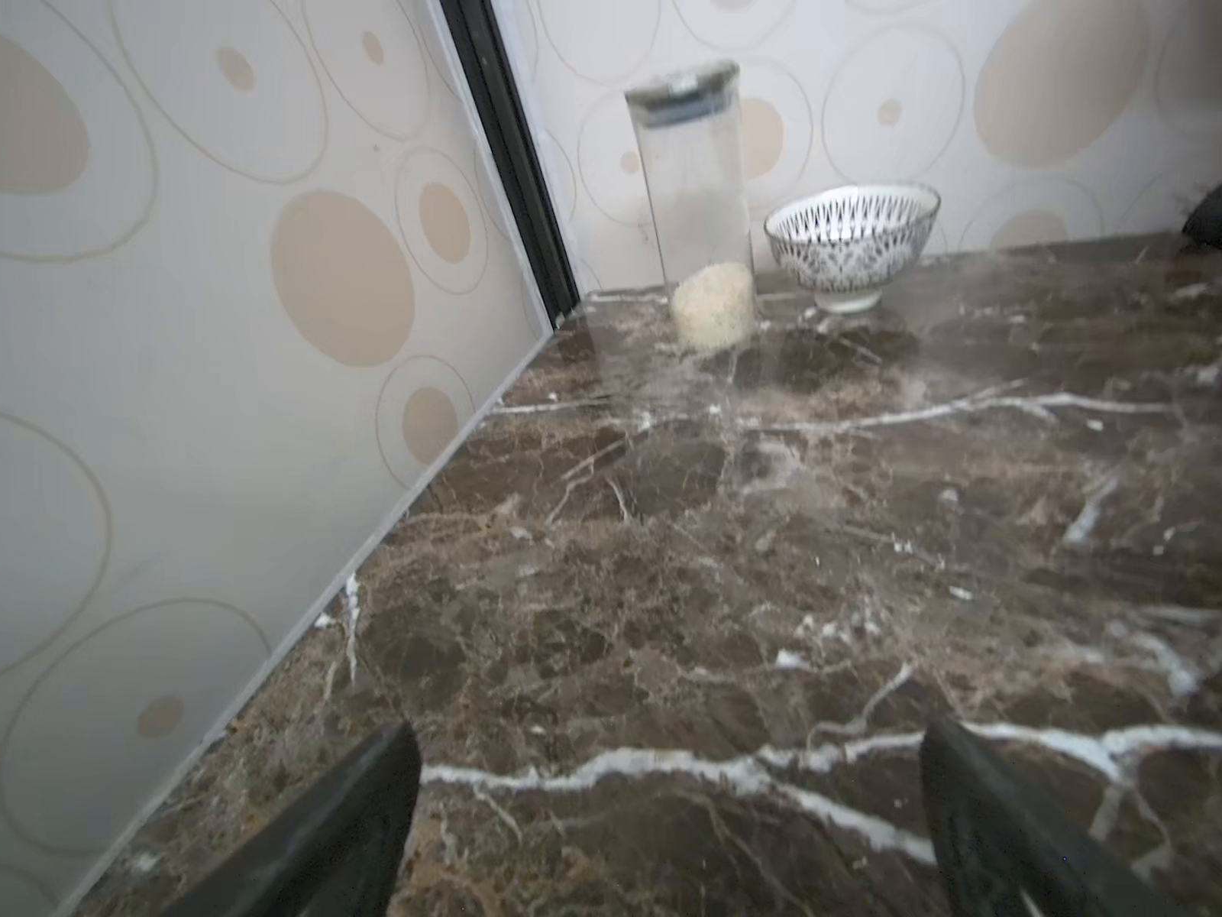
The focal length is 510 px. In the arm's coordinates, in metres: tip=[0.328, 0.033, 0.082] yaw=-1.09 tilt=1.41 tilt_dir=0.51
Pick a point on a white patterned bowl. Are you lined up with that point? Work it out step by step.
White patterned bowl: at (829, 256)
Going straight down, the gripper lands at: (721, 894)
Offset right in the picture ≈ 0.101 m
Offset up in the picture ≈ 0.283 m
Picture right, in the arm's axes = (cos(yaw), sin(yaw)) = (cos(-1.09), sin(-1.09)) = (0.462, -0.887)
Picture up, in the arm's axes = (-sin(yaw), cos(yaw)) = (0.887, 0.462)
Move = offset right × picture right + offset up × picture up = 0.101 × (0.462, -0.887) + 0.283 × (0.887, 0.462) = (0.298, 0.041) m
Target = tip + move = (0.328, 0.033) + (0.298, 0.041) = (0.626, 0.074) m
Distance to move = √(0.298² + 0.041²) = 0.301 m
Lined up (within 0.02 m)? 0.301 ≥ 0.02, so no
